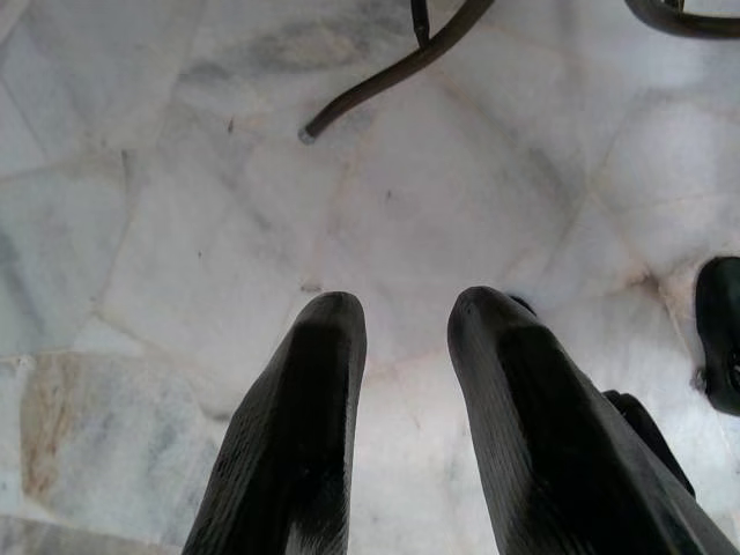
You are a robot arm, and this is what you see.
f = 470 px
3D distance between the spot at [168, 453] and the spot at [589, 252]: 0.75m.
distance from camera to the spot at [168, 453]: 0.81m.
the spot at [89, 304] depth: 0.84m.
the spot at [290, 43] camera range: 0.72m.
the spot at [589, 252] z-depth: 0.63m.
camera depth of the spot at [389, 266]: 0.70m.
